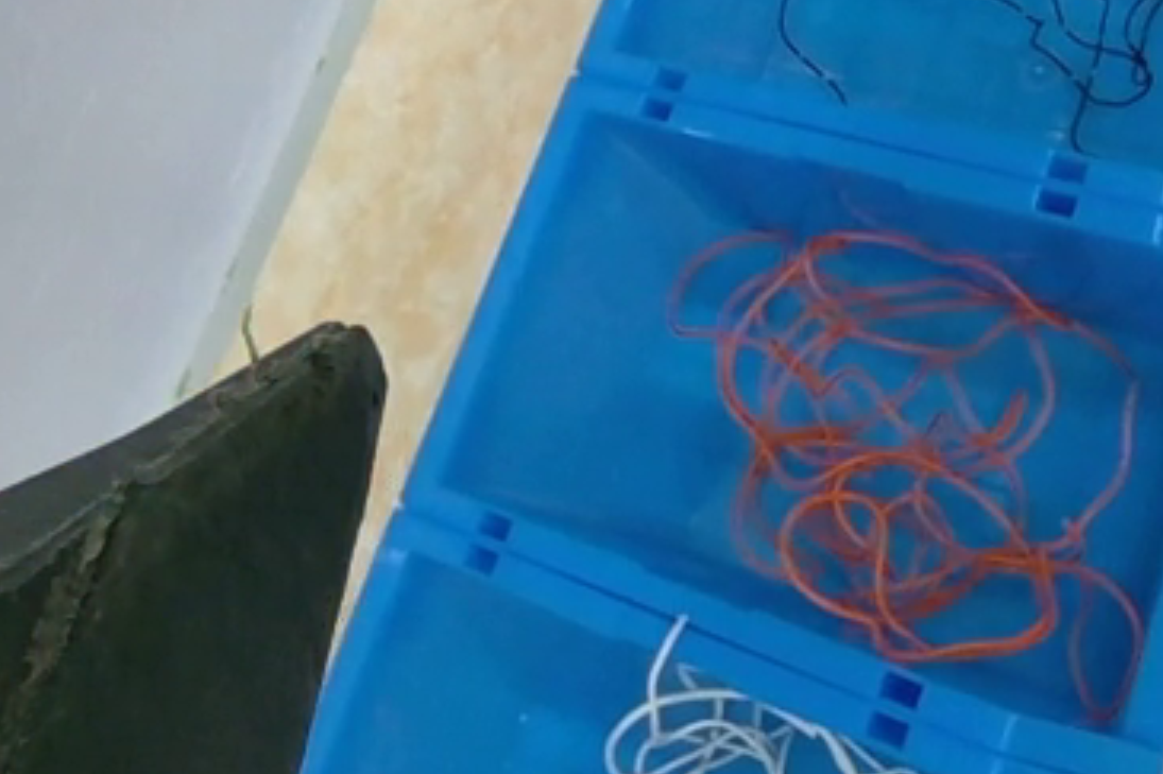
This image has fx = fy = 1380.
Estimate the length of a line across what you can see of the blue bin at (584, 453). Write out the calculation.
Real size ≈ 15.0 cm
Edge pixels: (774, 657), (939, 161)
Size in pixels = √((939 − 774)² + (657 − 161)²) = 523 px
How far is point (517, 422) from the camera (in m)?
0.46
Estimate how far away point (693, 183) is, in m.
0.51
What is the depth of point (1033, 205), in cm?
40.1
